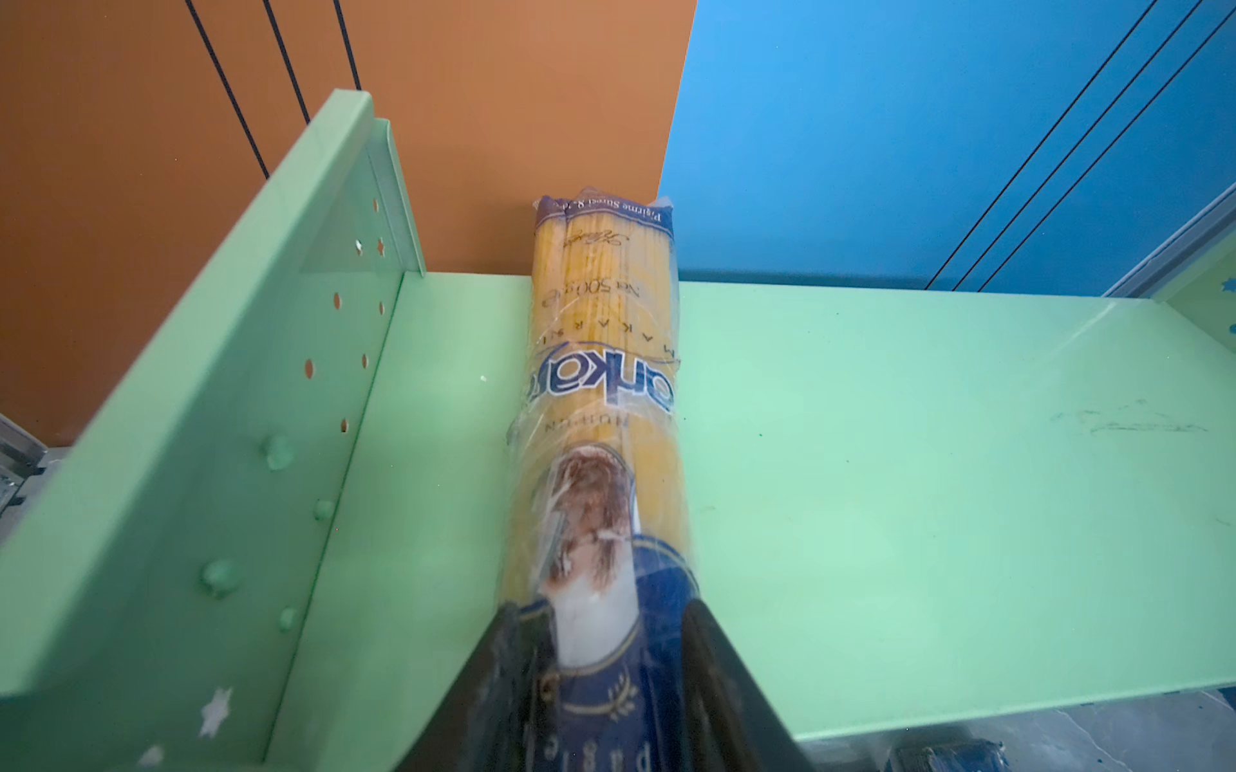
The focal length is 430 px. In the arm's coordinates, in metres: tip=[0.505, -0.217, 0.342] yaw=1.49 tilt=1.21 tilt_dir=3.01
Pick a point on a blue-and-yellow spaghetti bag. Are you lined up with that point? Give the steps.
Blue-and-yellow spaghetti bag: at (606, 347)
Going straight down, the gripper lands at: (594, 637)
Error right in the image ≈ 0.004 m
Error up in the image ≈ 0.091 m
Image right, in the arm's axes = (cos(yaw), sin(yaw)) = (cos(1.49), sin(1.49)) = (0.081, 0.997)
Image up, in the arm's axes = (-sin(yaw), cos(yaw)) = (-0.997, 0.081)
Move = error right × image right + error up × image up = 0.004 × (0.081, 0.997) + 0.091 × (-0.997, 0.081) = (-0.090, 0.011) m
Goal = tip + move = (0.505, -0.217) + (-0.090, 0.011) = (0.415, -0.206) m
Length of the move = √((-0.090)² + 0.011²) = 0.091 m
Lined up (within 0.02 m)? 0.091 ≥ 0.02, so no
